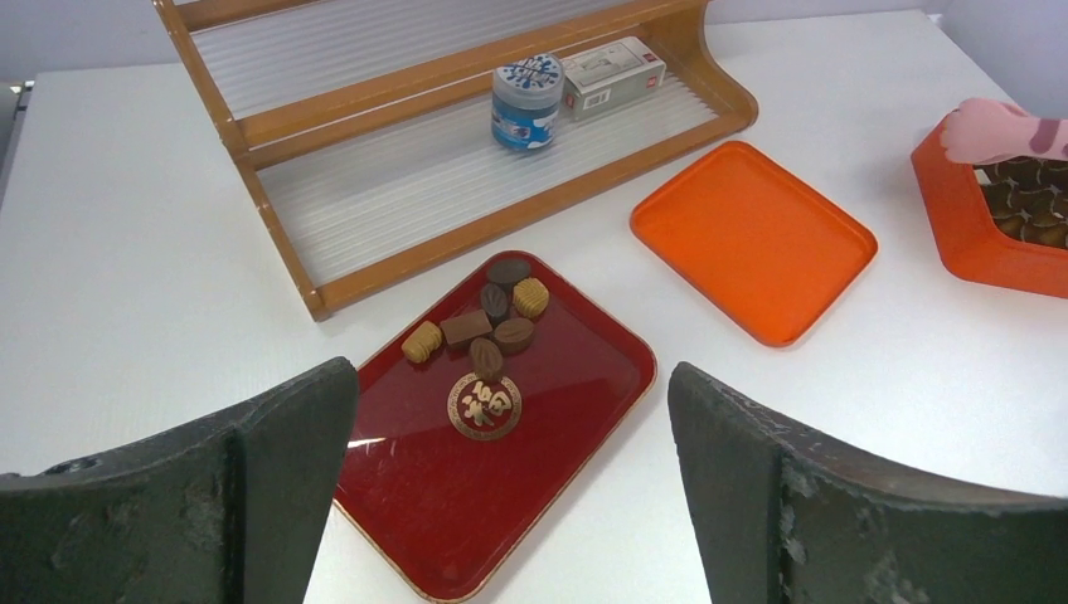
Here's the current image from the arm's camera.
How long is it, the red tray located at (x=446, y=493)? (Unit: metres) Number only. 0.241
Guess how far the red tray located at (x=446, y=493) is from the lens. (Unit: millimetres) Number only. 377
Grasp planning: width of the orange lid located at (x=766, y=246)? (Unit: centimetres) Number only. 18.8
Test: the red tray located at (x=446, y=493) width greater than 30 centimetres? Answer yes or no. No
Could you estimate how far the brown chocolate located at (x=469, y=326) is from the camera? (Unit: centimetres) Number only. 42.8
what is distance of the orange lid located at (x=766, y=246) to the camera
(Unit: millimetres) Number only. 518
